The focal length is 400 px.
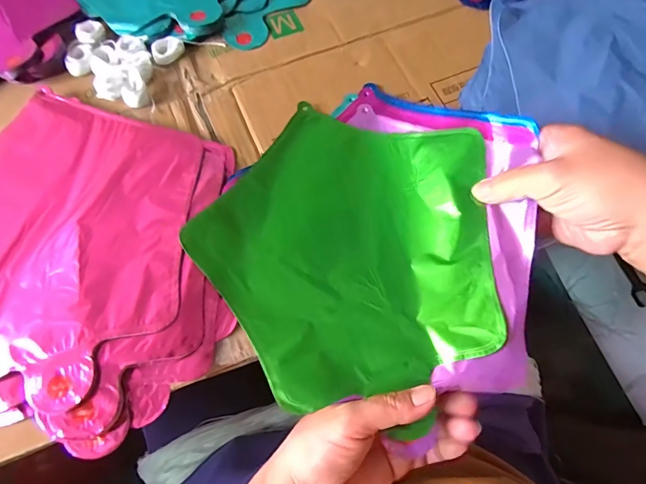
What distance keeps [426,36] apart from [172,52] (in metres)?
0.251

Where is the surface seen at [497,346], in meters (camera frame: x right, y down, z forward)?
(0.113, 0.068, 0.259)

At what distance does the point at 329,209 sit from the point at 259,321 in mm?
107

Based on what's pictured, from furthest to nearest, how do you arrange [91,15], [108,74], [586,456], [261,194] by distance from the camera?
1. [586,456]
2. [91,15]
3. [108,74]
4. [261,194]

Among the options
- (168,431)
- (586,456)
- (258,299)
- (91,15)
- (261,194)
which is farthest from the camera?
(586,456)

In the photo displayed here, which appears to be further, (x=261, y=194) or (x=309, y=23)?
(x=309, y=23)

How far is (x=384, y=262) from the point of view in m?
0.308

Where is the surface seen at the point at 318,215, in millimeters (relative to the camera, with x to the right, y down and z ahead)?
(-4, -22, 326)

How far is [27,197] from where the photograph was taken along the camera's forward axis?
319 mm

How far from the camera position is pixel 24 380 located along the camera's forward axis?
0.260 meters

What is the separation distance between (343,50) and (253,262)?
23.4 centimetres

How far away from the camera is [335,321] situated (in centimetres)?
29.3

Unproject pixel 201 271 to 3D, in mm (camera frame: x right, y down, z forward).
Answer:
(-92, 22, 302)

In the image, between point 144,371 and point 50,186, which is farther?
point 50,186

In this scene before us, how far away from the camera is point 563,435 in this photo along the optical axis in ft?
3.198

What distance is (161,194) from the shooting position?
0.319m

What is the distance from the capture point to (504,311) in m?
0.265

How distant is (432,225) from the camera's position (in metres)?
0.305

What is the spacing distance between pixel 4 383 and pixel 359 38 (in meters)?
0.416

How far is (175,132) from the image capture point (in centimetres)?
34.4

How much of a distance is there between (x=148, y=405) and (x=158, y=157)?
0.194 m

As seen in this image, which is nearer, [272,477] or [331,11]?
[272,477]

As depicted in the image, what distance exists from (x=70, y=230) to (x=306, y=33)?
0.932 feet
